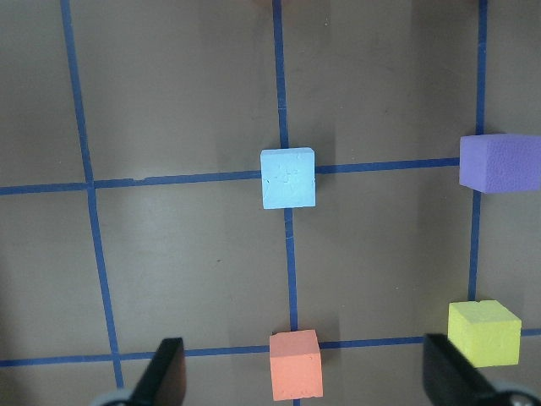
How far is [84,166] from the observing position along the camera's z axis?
48.6cm

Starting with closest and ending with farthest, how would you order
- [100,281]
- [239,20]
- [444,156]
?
[239,20], [444,156], [100,281]

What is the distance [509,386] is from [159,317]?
493 mm

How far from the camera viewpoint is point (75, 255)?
508mm

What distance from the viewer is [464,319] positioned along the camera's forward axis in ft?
1.575

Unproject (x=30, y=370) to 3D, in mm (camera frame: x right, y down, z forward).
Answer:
(-336, 231, 541)

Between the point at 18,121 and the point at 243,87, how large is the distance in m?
0.276

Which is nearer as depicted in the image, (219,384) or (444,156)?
(444,156)

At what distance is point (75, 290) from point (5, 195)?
0.148 meters

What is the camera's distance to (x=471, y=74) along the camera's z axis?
1.521 feet

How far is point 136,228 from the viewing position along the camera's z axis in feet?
1.644

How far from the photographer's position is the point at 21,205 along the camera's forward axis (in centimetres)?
49.5

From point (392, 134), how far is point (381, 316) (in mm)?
240

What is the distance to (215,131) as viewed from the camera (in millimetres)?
478

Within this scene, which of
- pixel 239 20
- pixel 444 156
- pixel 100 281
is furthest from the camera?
pixel 100 281

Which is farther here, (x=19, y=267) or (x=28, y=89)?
(x=19, y=267)

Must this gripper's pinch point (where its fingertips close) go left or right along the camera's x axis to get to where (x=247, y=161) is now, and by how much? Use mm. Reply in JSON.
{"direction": "left", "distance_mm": 43}

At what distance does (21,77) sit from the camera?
0.465 m

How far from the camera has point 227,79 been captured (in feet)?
1.528

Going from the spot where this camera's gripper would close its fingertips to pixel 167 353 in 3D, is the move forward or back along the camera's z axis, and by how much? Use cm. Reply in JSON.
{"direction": "back", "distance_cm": 2.8}

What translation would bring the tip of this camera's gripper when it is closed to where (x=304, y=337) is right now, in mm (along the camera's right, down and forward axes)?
(30, 116, 347)

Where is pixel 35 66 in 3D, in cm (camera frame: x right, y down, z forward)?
(-28.1, -16.2, 46.3)

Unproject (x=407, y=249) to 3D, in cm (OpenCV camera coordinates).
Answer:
(17.4, 5.9, 50.6)

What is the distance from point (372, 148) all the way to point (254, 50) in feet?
0.599

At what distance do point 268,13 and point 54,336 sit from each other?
19.64 inches

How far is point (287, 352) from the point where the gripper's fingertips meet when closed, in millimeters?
343
